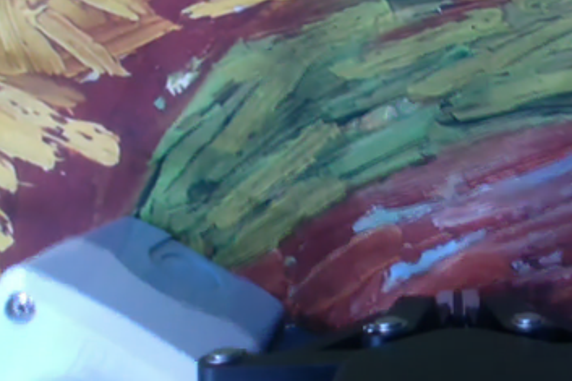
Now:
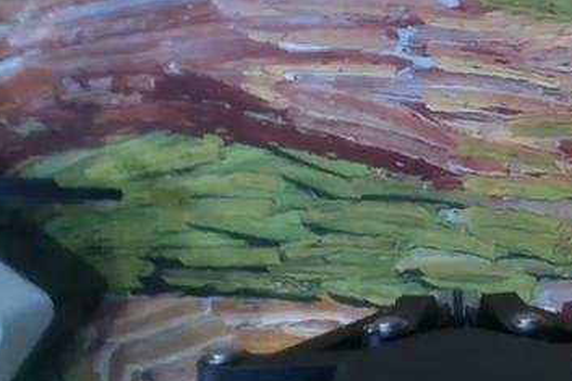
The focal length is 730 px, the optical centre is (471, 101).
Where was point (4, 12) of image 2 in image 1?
[421, 188]
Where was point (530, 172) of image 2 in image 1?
out of view
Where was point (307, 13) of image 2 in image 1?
out of view
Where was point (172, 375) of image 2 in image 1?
out of view
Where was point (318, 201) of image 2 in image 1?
out of view
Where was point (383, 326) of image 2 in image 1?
on the gripper
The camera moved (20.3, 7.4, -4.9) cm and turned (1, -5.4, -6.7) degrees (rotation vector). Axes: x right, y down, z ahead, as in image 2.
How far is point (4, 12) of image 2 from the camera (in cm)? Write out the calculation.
In image 1: (421, 188)
Lens distortion: small
Corrected for the turn = (421, 188) rotated by (-1, 5.4, 6.7) degrees = (479, 198)
Shift in x = 479 - 4 = 475 px
Pixels from centre = 479 - 471 = 8 px
Depth = (focal length × move right - pixels from centre × move ahead) / shift = (730 × 20.3 - 8 × (-4.9)) / 475 = (14819 - (-39.2)) / 475 = 14858.2 / 475 = 31.3 cm
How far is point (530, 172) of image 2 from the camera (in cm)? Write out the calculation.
In image 1: out of view, so can't triangulate
Depth ≈ 30.3 cm
